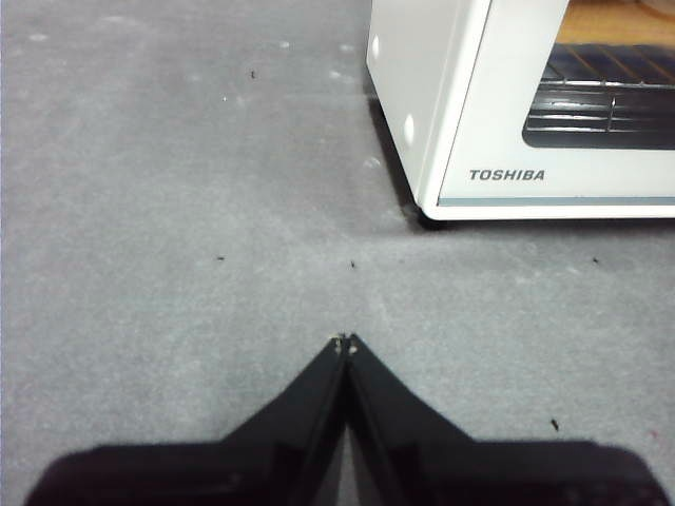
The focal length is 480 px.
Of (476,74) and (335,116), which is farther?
(335,116)

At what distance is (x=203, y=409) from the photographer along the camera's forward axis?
0.20 m

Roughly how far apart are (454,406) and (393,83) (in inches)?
8.16

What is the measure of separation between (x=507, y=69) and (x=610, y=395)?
0.504 feet

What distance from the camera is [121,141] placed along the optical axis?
0.34 meters

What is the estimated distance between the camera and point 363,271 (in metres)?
0.26

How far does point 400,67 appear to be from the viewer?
0.30 metres

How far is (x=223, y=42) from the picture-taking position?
19.22 inches

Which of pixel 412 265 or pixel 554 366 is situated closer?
pixel 554 366

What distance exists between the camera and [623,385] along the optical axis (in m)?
0.22

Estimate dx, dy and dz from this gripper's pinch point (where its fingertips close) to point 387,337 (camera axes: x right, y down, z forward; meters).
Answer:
(0.019, 0.011, 0.109)

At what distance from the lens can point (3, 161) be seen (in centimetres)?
31.1

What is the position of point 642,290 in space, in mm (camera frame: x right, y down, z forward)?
(167, 21, 271)

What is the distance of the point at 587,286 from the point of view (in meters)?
0.27

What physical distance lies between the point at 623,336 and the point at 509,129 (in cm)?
12.0

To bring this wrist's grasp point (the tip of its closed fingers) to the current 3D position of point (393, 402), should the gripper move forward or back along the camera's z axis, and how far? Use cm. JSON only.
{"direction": "back", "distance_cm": 3.2}

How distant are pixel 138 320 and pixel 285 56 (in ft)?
1.11

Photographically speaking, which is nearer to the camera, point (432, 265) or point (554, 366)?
point (554, 366)

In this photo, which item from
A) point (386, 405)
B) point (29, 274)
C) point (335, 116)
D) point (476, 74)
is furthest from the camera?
point (335, 116)

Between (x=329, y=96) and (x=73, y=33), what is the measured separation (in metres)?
0.27

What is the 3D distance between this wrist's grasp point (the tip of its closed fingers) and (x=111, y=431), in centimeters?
12.0

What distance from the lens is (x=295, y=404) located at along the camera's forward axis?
0.09 metres

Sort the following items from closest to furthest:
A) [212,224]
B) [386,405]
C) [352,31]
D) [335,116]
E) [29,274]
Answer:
[386,405] → [29,274] → [212,224] → [335,116] → [352,31]

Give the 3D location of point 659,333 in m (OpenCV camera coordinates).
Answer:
(0.162, 0.041, 0.248)

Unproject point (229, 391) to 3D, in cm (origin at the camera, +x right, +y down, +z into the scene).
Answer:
(-4.9, 5.9, 20.4)

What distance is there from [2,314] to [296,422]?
20.6 centimetres

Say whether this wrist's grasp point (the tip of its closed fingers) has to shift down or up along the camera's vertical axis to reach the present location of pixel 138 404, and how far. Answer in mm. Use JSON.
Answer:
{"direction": "down", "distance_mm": 32}
